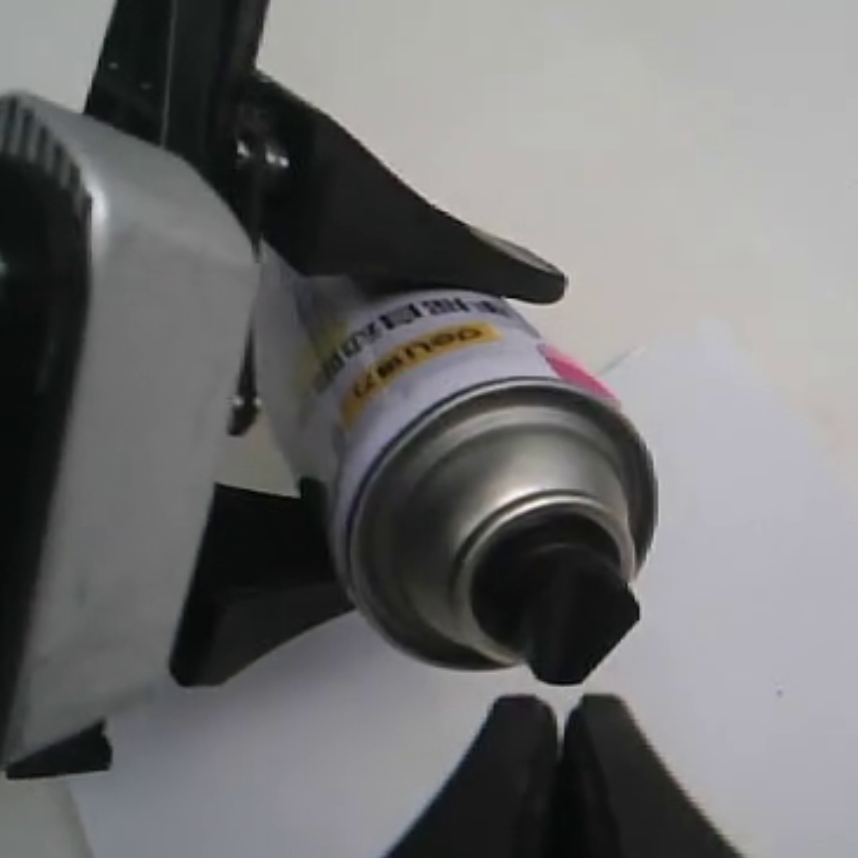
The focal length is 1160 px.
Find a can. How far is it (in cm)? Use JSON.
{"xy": [485, 480], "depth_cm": 16.6}
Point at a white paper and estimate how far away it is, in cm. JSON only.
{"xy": [835, 722], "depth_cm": 29.7}
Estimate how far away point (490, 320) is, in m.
0.191
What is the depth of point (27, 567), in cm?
13.3
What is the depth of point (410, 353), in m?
0.181
